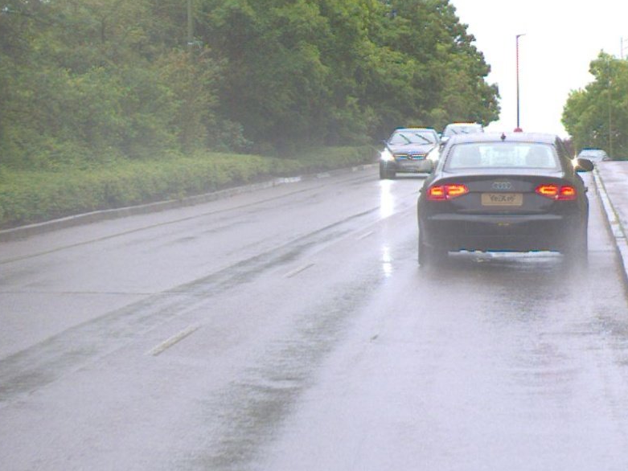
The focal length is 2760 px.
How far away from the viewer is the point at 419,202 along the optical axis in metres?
27.4

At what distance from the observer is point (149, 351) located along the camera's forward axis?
1772cm

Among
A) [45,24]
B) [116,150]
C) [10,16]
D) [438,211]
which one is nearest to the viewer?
[438,211]

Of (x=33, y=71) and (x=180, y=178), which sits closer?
(x=33, y=71)

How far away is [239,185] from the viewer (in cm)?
5495

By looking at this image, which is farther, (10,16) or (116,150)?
(116,150)

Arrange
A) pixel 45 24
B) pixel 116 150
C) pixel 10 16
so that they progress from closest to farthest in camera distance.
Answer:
1. pixel 10 16
2. pixel 45 24
3. pixel 116 150

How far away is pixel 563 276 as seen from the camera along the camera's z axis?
27.3 meters

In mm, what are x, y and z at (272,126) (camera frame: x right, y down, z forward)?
(-1118, -2874, 73307)

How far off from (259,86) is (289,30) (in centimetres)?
219

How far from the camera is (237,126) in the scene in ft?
223

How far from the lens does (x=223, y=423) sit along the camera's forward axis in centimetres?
1362

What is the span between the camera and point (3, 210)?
35086mm

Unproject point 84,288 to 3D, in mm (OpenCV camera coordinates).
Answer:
(-2023, 463, 24335)

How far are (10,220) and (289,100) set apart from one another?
44.4 m

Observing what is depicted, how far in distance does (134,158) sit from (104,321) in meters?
27.6

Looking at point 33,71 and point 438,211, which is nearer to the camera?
point 438,211

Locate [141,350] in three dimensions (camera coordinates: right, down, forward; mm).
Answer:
(-1134, 751, 18217)

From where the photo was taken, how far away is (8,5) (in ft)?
132

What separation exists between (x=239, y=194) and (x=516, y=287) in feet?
86.0

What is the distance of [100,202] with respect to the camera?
4127 centimetres

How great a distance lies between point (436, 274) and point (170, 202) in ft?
62.4

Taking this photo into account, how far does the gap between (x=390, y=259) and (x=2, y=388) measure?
41.7 ft
